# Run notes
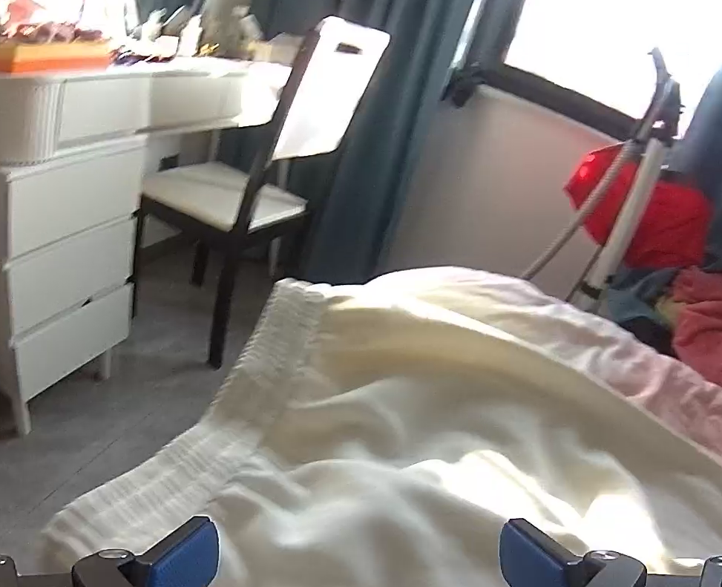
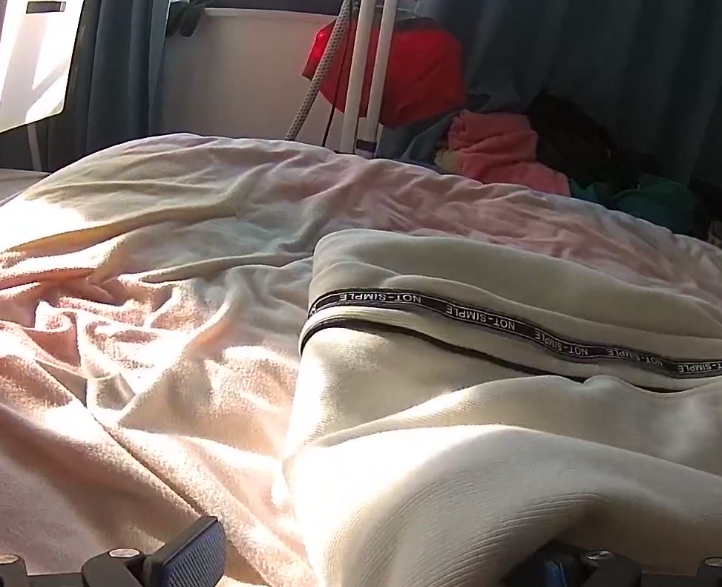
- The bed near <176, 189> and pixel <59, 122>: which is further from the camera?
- pixel <59, 122>
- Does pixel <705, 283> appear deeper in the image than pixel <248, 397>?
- yes
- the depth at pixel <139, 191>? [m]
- 0.48 m
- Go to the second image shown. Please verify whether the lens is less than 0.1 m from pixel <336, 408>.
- no
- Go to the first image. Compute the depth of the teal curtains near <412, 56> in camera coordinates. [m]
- 1.68 m
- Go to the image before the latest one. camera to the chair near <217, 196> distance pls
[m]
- 1.46 m
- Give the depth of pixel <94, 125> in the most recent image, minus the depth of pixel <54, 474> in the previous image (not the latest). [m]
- 0.58 m
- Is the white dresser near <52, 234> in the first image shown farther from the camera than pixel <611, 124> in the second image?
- no
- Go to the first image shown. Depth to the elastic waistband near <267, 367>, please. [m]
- 0.40 m
